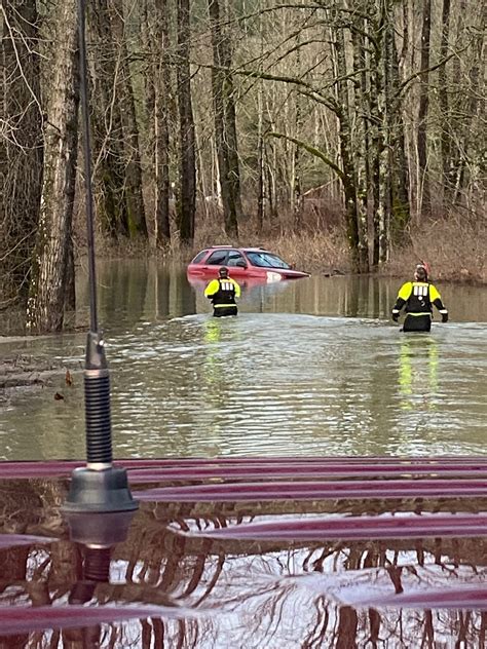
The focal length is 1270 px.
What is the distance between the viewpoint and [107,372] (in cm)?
380

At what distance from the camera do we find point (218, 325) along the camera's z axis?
22781 mm

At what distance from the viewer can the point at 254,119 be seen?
233ft

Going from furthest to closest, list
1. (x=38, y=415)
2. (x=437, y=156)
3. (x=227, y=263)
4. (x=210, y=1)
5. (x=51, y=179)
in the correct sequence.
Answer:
(x=437, y=156), (x=210, y=1), (x=227, y=263), (x=51, y=179), (x=38, y=415)

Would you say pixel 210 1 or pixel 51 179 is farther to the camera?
pixel 210 1

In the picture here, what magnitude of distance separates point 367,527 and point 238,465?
4.52 ft

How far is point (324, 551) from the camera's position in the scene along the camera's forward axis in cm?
294

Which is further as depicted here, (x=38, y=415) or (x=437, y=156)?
(x=437, y=156)

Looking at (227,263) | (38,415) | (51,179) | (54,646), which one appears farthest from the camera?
(227,263)

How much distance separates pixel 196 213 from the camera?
69500 millimetres

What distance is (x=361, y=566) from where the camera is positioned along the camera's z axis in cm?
281

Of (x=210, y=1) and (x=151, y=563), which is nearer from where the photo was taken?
(x=151, y=563)

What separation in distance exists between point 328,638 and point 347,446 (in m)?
8.51

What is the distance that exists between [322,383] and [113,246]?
123 ft

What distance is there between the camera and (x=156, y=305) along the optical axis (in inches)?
1115

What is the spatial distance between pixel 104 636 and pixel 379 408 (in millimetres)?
10848

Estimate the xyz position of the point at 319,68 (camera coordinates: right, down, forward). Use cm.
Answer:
(384, -1303, 6456)

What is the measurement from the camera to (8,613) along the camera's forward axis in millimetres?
2535

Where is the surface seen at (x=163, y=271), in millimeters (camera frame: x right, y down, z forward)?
(-2668, -1773, 42562)

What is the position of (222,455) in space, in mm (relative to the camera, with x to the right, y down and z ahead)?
(-171, 1061, 10289)

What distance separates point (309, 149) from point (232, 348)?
2171 centimetres

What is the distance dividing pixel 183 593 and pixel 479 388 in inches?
476

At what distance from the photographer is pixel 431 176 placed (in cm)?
5297
